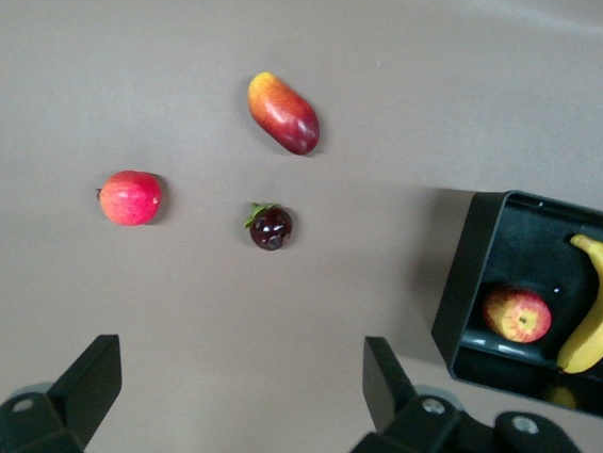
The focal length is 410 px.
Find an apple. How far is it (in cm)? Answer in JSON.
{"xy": [516, 313], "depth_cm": 52.2}
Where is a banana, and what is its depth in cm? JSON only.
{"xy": [582, 351], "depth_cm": 55.7}
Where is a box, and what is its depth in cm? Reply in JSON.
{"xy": [514, 242], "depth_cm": 57.7}
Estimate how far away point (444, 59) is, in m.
0.560
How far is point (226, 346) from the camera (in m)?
0.627
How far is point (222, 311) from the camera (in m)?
0.621
